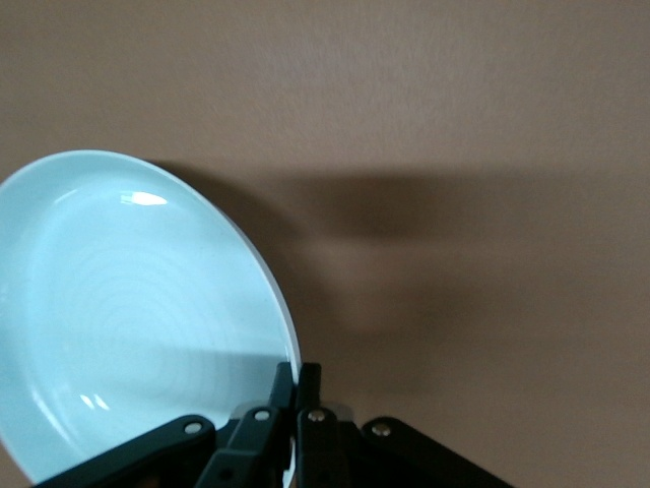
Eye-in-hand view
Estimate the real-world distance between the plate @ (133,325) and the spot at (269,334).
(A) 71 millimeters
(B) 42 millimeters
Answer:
(A) 71 millimeters
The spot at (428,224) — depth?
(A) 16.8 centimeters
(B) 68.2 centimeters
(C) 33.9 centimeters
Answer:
(A) 16.8 centimeters
